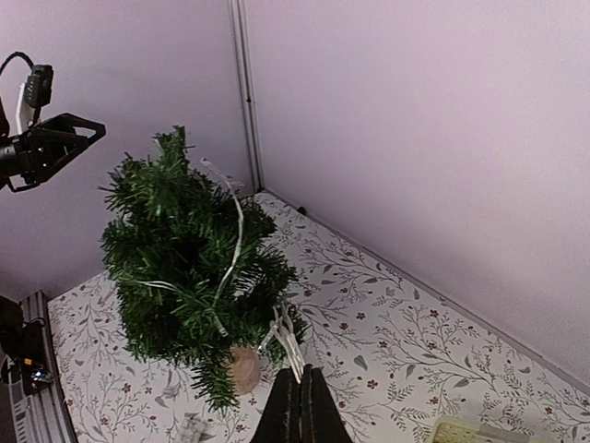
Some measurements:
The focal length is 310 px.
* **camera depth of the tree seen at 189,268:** 28.0 cm
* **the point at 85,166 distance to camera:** 62.7 cm
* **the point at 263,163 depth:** 93.8 cm
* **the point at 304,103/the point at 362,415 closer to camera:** the point at 362,415
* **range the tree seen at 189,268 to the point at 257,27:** 65.4 cm
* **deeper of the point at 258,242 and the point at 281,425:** the point at 258,242
